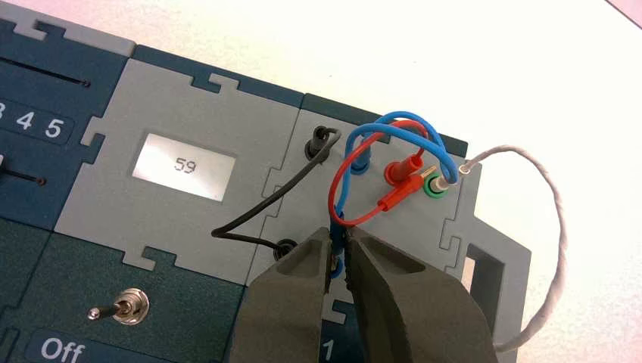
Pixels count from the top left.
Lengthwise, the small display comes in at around 50mm.
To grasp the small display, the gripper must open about 25mm.
